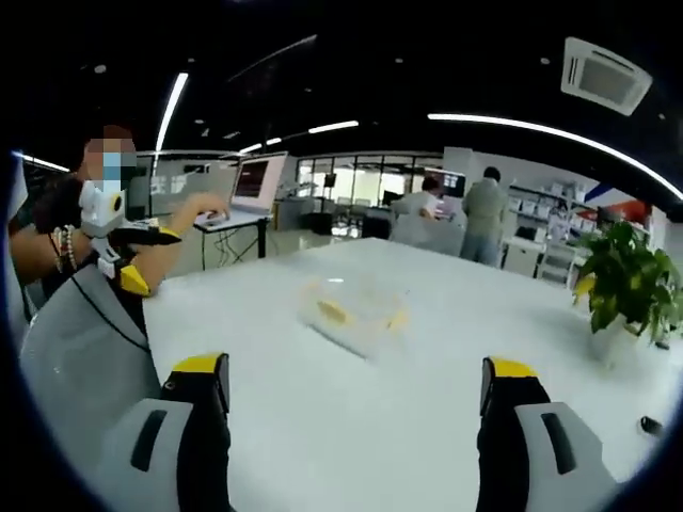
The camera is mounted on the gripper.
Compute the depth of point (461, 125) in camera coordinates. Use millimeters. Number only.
4572
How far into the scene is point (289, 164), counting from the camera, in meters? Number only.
6.344
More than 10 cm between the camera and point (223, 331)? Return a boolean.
True
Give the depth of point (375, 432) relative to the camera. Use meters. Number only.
0.204
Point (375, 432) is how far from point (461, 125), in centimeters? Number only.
638.4
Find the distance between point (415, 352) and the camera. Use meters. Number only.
0.358
